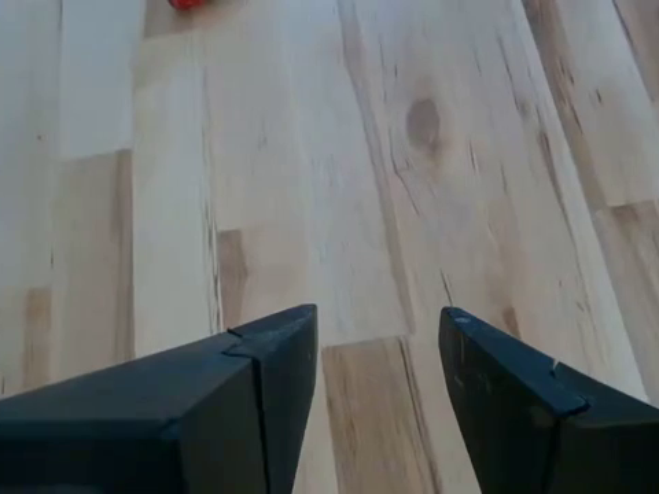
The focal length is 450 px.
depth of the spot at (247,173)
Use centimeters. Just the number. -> 23
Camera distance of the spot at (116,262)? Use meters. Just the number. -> 0.23
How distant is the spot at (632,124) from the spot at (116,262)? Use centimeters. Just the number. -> 26
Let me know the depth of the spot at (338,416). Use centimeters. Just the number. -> 19
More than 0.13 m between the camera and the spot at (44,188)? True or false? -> True
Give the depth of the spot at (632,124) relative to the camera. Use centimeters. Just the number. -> 21
